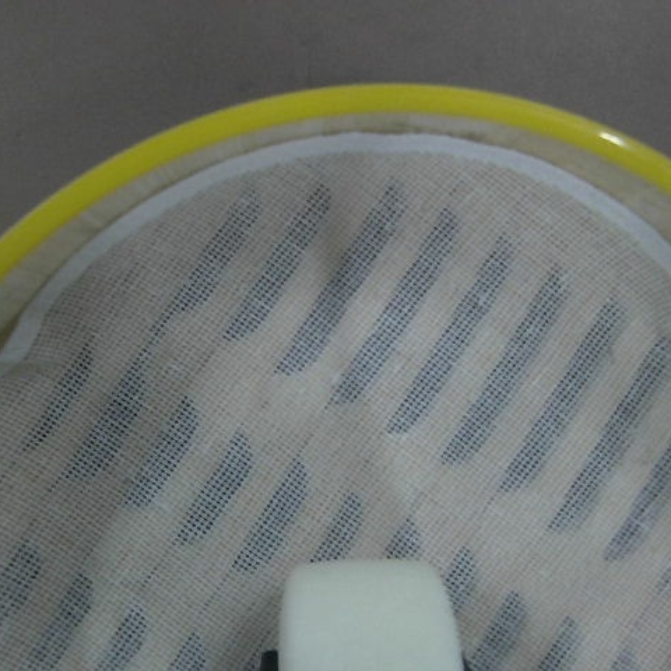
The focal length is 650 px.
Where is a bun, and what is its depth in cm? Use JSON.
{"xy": [366, 615], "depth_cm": 12.6}
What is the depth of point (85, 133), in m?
0.196
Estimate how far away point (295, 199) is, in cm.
16.8
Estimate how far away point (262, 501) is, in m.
0.170
